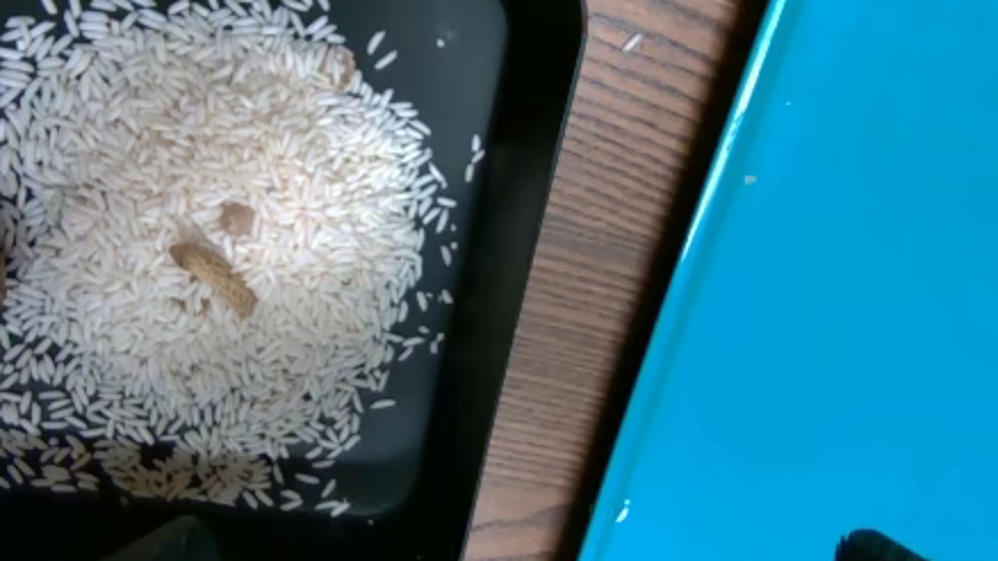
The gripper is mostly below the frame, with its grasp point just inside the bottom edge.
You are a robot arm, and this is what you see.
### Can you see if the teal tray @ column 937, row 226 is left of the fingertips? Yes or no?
No

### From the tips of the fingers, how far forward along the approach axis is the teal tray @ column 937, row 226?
The teal tray @ column 937, row 226 is 16.6cm ahead.

